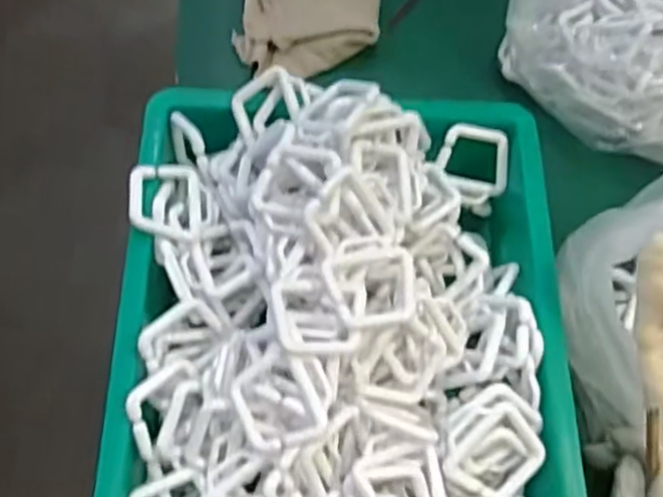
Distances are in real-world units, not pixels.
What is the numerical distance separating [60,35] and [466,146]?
4.494ft

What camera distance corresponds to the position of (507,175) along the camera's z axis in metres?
0.498

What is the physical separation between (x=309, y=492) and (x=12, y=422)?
1.130 metres

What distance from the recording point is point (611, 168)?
61.5 centimetres

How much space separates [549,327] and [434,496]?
0.123 metres

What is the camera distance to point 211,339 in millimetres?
432

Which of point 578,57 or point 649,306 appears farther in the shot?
point 578,57

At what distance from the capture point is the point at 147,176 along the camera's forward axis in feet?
1.471

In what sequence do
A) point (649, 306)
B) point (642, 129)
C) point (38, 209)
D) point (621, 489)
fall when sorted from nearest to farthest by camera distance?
1. point (649, 306)
2. point (621, 489)
3. point (642, 129)
4. point (38, 209)

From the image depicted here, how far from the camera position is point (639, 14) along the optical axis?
0.545 metres

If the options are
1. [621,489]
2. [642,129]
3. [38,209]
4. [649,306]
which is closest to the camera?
[649,306]

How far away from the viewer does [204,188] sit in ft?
1.507

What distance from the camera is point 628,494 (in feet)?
1.375

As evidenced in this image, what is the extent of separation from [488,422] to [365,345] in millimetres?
82

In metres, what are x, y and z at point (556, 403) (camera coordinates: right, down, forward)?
(0.132, 0.091, 0.413)

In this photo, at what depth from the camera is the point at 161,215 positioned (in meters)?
0.441

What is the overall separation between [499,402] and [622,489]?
0.323 ft

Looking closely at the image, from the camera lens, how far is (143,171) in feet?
1.469

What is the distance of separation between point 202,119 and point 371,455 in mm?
251

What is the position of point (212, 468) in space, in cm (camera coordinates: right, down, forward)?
(-6.7, 12.3, 39.4)

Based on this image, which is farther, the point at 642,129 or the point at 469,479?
the point at 642,129

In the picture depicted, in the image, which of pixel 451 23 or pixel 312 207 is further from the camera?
pixel 451 23

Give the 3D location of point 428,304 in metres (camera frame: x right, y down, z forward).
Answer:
(0.056, 0.032, 0.403)
